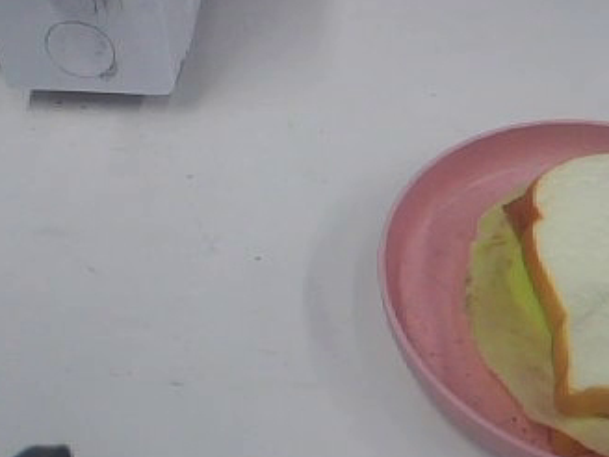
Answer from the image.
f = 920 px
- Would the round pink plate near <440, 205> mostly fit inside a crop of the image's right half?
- Yes
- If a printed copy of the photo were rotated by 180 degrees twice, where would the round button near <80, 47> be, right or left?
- Left
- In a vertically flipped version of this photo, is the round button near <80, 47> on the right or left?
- Left
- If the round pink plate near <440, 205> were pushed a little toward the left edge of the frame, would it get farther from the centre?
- No
